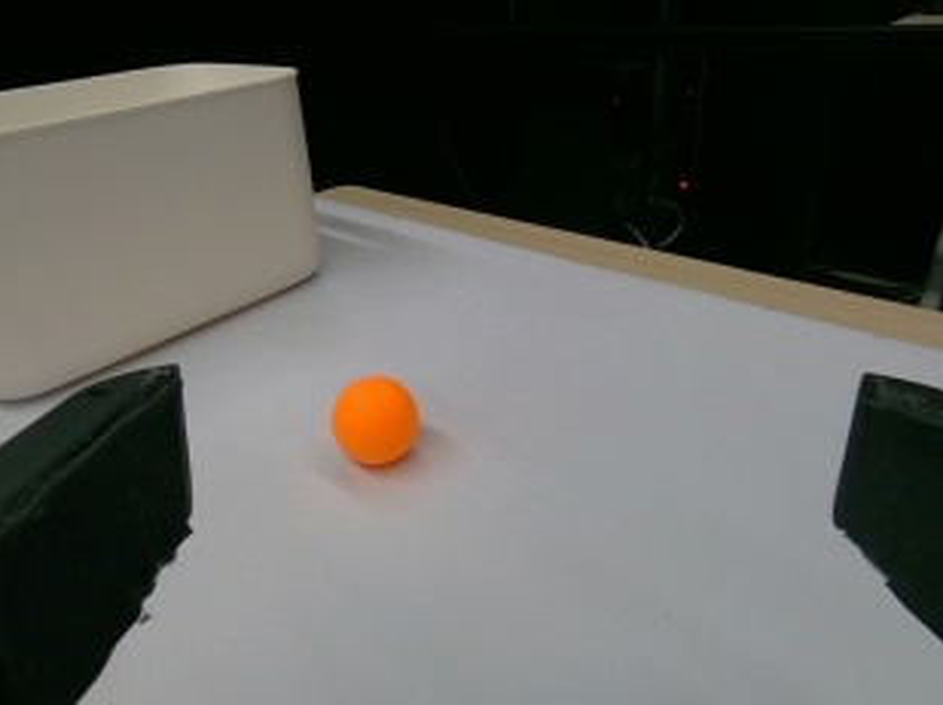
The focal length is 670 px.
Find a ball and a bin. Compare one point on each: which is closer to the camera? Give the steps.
Ball: pixel (373, 419), depth ≈ 28.8 cm
Bin: pixel (86, 215), depth ≈ 36.4 cm
Compare the depths: 28.8 < 36.4
Closer to the camera: ball
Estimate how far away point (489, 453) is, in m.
0.300
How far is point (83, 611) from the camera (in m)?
0.064
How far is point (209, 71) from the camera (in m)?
0.548
